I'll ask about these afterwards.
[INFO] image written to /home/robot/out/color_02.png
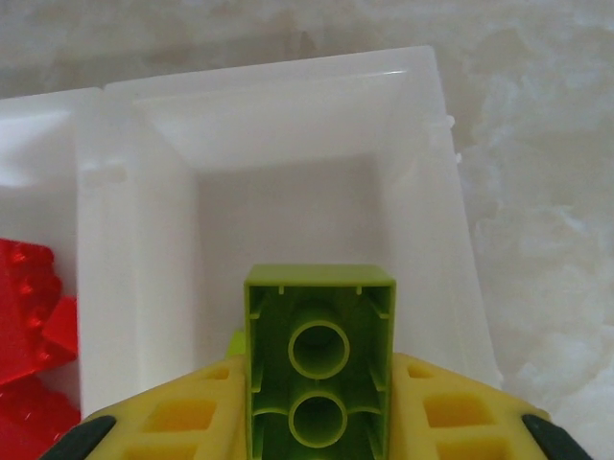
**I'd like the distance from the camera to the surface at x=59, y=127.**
About 5.6 inches

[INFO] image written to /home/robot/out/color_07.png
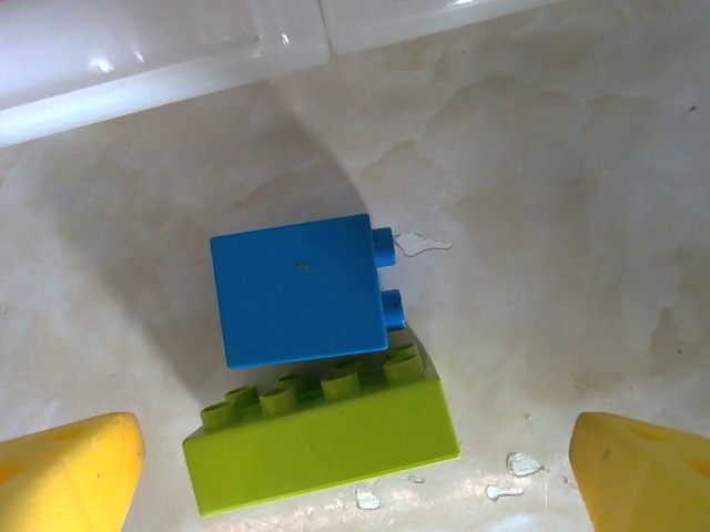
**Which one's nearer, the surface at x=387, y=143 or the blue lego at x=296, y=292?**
The blue lego at x=296, y=292

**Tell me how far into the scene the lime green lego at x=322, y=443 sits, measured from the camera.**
About 4.0 inches

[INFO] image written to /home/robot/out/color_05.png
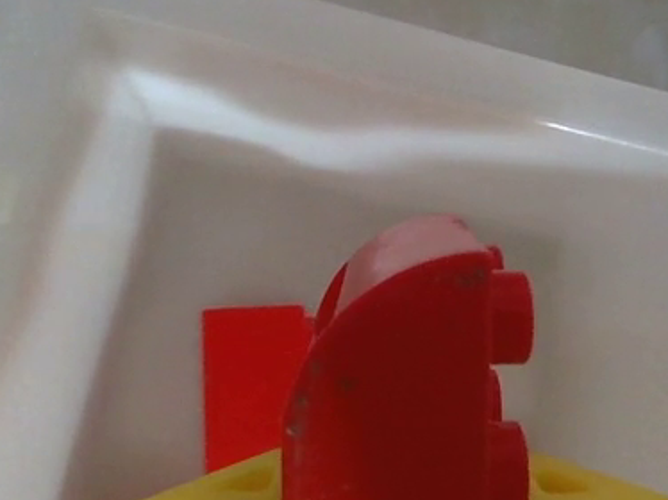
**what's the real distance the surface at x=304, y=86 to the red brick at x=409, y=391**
About 2.1 inches

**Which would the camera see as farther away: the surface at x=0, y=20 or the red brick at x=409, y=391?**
The surface at x=0, y=20

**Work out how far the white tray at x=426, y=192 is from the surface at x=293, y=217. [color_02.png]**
About 3.4 inches

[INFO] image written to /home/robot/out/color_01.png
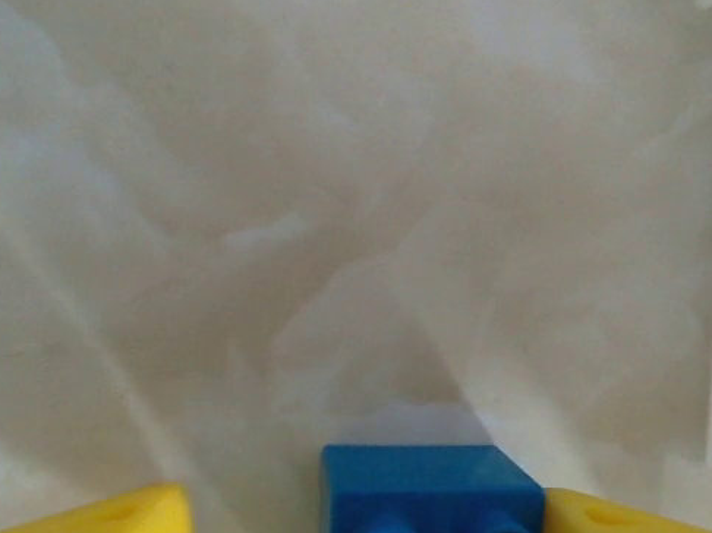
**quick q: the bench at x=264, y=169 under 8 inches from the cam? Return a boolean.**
True

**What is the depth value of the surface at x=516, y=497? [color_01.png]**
About 3.2 inches

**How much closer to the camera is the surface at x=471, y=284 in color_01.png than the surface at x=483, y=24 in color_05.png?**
3.2 inches

